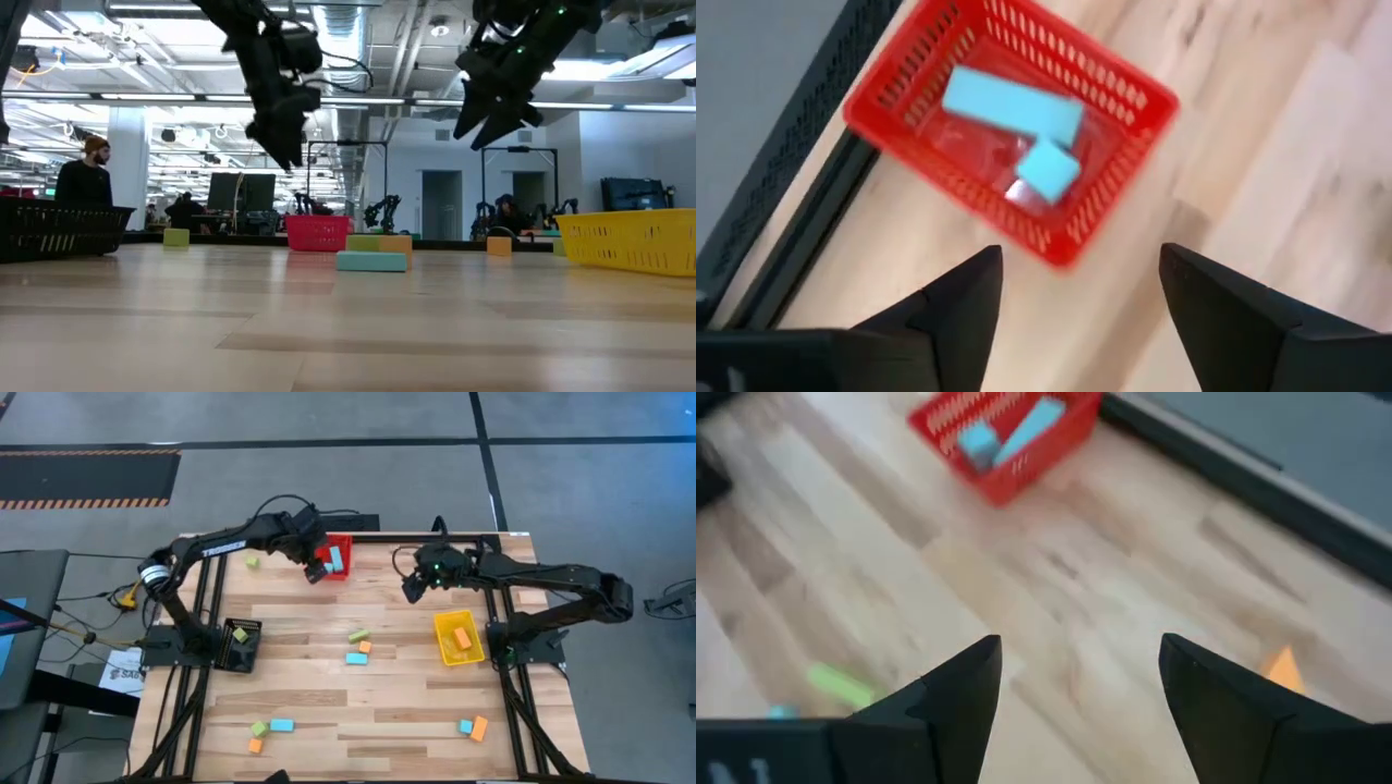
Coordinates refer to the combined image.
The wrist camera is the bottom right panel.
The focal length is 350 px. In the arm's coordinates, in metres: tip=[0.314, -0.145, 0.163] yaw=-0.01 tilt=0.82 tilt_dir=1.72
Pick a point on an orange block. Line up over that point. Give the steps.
Orange block: at (1284, 668)
Where the gripper would land: (1101, 710)
Offset right in the image ~ 0.119 m
Offset up in the image ~ 0.020 m
Image right, in the arm's axes = (cos(yaw), sin(yaw)) = (cos(-0.01), sin(-0.01)) = (1.000, -0.010)
Image up, in the arm's axes = (-sin(yaw), cos(yaw)) = (0.010, 1.000)
Move = offset right * image right + offset up * image up = 0.119 * (1.000, -0.010) + 0.020 * (0.010, 1.000) = (0.119, 0.019) m
Goal = tip + move = (0.314, -0.145) + (0.119, 0.019) = (0.433, -0.126) m
Length of the move = sqrt(0.119**2 + 0.019**2) = 0.121 m
Lined up already (within 0.02 m)? 0.121 >= 0.02, so no
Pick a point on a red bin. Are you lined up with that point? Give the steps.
Red bin: at (1021, 467)
Where the gripper would land: (1101, 710)
Offset right in the image ~ -0.055 m
Offset up in the image ~ 0.196 m
Image right, in the arm's axes = (cos(yaw), sin(yaw)) = (cos(-0.01), sin(-0.01)) = (1.000, -0.010)
Image up, in the arm's axes = (-sin(yaw), cos(yaw)) = (0.010, 1.000)
Move = offset right * image right + offset up * image up = -0.055 * (1.000, -0.010) + 0.196 * (0.010, 1.000) = (-0.053, 0.197) m
Goal = tip + move = (0.314, -0.145) + (-0.053, 0.197) = (0.261, 0.052) m
Length of the move = sqrt((-0.053)**2 + 0.197**2) = 0.204 m
Lined up (within 0.02 m)? 0.204 >= 0.02, so no
